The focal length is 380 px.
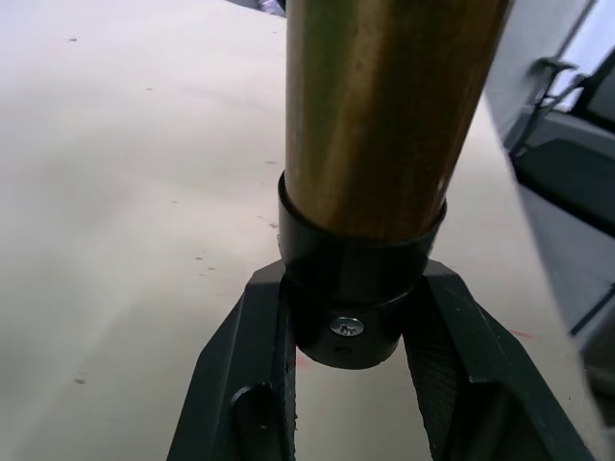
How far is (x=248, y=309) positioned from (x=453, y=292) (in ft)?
0.128

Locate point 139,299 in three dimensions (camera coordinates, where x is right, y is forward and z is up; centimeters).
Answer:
(-6.5, 14.8, -2.7)

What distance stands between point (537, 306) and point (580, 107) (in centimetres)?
132.2

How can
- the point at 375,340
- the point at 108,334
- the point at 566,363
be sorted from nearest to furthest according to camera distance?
the point at 375,340
the point at 108,334
the point at 566,363

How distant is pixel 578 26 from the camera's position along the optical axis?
3.416 ft

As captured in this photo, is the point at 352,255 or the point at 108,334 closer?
the point at 352,255

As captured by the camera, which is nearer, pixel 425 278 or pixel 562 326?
pixel 425 278

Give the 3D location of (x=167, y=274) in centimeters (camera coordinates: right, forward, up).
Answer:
(-5.9, 16.0, -1.9)

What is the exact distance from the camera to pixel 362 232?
0.201 feet

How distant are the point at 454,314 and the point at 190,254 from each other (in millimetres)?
130

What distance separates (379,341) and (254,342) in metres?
0.030

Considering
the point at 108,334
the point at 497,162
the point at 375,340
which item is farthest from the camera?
the point at 497,162

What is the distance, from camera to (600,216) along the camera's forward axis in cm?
88.7

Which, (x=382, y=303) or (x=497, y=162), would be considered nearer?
(x=382, y=303)

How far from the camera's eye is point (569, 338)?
17.6 cm

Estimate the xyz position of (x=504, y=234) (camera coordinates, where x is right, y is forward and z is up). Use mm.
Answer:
(123, 234, -4)

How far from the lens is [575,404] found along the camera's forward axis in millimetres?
149

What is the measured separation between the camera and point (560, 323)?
183 mm

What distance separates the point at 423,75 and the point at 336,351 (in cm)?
5.9

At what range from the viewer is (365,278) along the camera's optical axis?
6.6cm

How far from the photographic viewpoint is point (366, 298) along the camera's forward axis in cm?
7.0

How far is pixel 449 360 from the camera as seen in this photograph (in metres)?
0.062

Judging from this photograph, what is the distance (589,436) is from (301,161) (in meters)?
0.158
